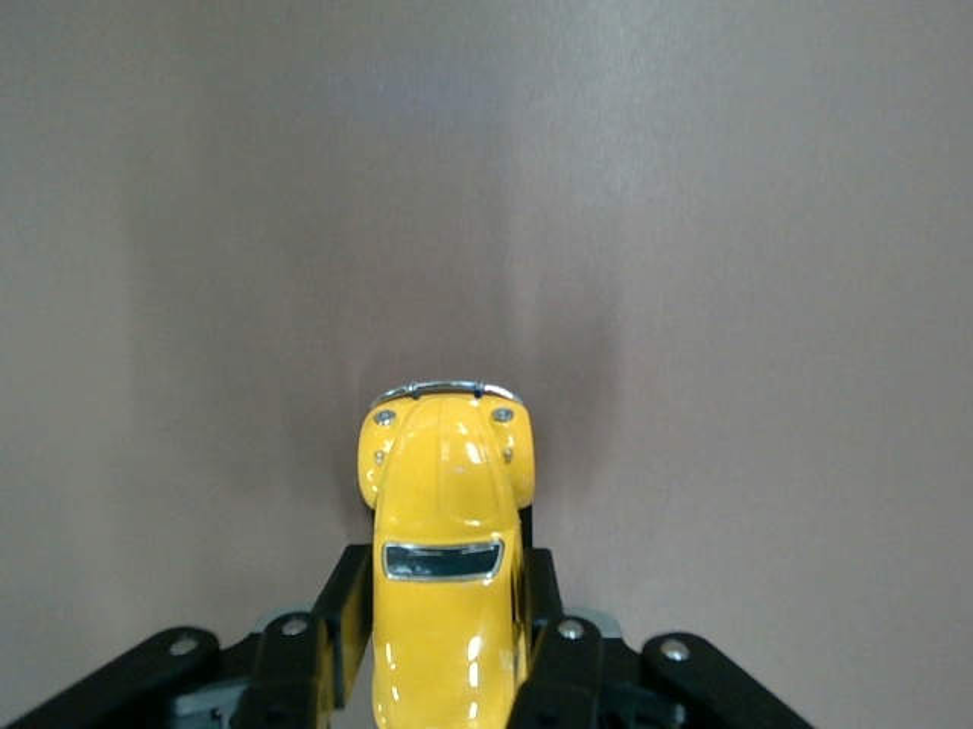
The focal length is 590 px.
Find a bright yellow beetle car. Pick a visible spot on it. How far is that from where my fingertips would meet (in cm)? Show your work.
Where the fingertips would meet: pixel (451, 580), depth ≈ 16.4 cm
Bright yellow beetle car: pixel (444, 447), depth ≈ 14.0 cm
Forward = object depth - fingertip depth = 14.0 - 16.4 = -2.4 cm
Right of the fingertips ≈ 0.0 cm
Down from the fingertips ≈ -4.1 cm
Straight-line distance = √(forward² + right² + down²) = √((-2.4)² + 0.0² + (-4.1)²) = 4.8 cm
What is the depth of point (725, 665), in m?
0.103
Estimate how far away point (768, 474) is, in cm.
16.9
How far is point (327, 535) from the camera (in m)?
0.171
